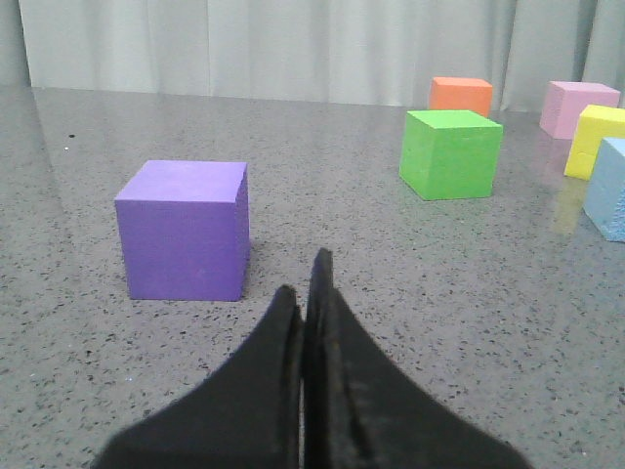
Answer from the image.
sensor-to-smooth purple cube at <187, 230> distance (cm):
24.4
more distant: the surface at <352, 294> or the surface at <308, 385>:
surface at <352, 294>
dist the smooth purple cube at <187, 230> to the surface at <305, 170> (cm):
22.9
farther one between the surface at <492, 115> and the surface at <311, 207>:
surface at <492, 115>
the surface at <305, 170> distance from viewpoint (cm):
46.0
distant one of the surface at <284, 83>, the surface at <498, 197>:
surface at <284, 83>
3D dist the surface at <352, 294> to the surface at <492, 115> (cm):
52.2
